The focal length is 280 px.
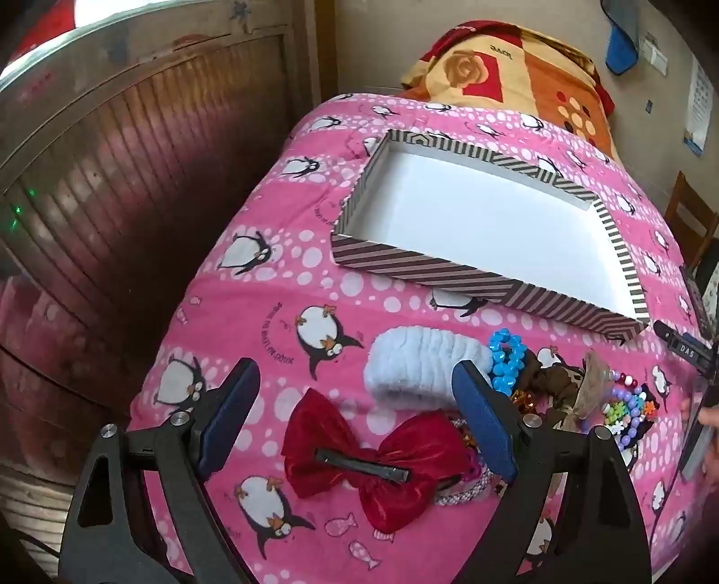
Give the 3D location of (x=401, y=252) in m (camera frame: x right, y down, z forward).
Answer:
(0.033, -0.030, 0.198)

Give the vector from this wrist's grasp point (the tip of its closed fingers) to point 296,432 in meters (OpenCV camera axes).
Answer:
(-0.035, 0.048, 0.018)

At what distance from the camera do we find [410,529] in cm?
12.2

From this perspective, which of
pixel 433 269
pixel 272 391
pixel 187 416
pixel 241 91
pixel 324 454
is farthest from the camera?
pixel 241 91

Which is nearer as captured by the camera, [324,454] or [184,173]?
[324,454]

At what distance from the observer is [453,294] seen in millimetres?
221

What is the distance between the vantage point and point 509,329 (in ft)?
0.659

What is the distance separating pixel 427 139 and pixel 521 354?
295mm

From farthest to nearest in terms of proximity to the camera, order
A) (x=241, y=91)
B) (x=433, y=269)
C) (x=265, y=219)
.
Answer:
(x=241, y=91)
(x=265, y=219)
(x=433, y=269)

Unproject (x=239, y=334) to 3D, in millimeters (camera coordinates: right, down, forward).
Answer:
(-89, 31, 198)

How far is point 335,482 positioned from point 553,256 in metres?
0.295

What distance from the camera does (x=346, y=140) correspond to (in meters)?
0.347

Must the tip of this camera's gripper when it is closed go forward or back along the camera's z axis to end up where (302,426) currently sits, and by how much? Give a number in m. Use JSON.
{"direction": "forward", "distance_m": 0.020}

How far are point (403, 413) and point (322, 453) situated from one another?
59mm

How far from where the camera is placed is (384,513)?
11.9 centimetres

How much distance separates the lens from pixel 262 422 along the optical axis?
0.531 feet

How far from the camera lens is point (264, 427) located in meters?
0.160

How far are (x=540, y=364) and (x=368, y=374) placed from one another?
125 mm

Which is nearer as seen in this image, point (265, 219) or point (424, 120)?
point (265, 219)

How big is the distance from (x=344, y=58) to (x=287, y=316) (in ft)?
2.621

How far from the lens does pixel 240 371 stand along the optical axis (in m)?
0.096

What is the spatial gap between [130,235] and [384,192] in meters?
0.307

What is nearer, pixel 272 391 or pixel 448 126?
pixel 272 391

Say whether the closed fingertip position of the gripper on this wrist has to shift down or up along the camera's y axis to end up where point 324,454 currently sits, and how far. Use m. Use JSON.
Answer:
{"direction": "down", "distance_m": 0.056}

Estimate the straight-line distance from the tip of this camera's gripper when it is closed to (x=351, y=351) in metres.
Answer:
0.063

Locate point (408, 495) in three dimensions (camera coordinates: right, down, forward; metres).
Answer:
(0.029, 0.112, 0.122)

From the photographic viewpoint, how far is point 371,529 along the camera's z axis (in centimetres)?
12.3
